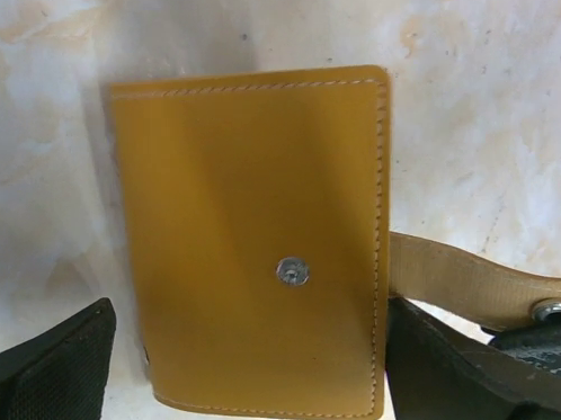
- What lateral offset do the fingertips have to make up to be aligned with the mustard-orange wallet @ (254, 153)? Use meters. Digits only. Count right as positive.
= +0.001
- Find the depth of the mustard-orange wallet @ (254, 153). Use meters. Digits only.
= 0.122
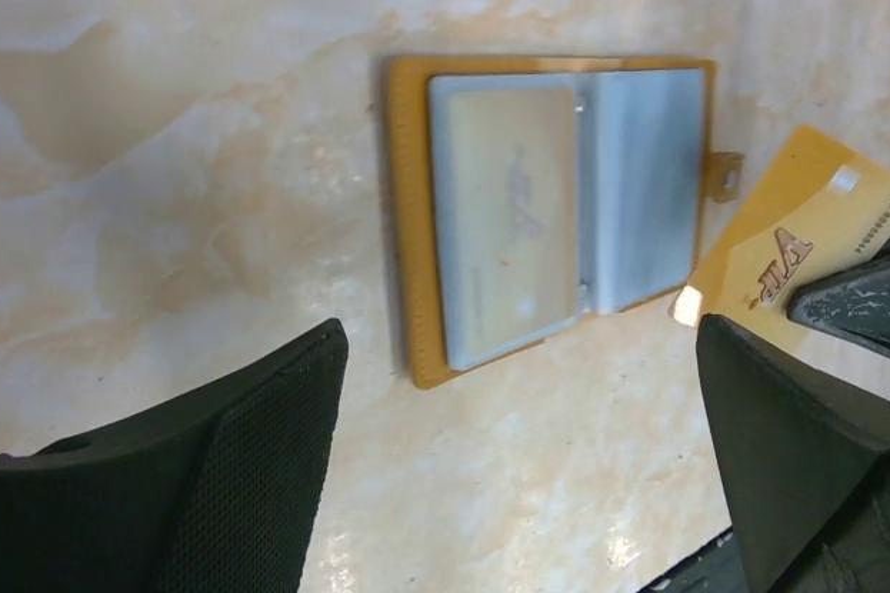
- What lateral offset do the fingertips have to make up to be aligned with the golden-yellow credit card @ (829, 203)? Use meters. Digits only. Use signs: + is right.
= +0.108
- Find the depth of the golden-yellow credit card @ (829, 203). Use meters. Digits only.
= 0.220
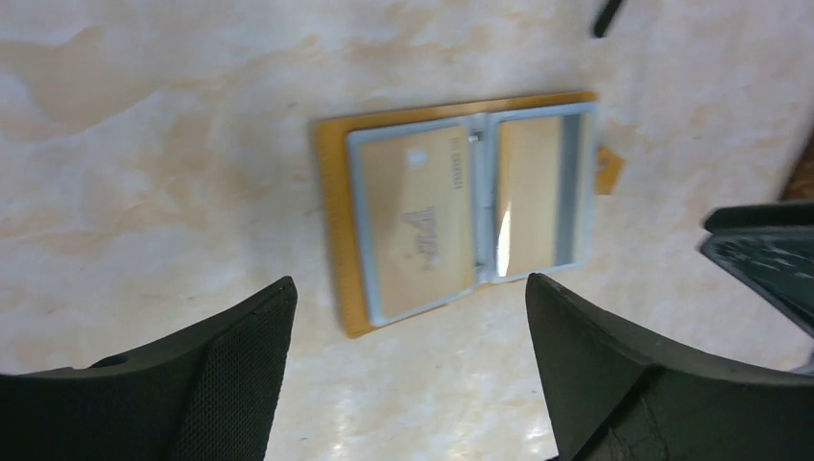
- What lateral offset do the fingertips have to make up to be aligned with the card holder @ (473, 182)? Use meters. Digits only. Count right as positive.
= +0.030
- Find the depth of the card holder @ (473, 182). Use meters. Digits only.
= 0.208
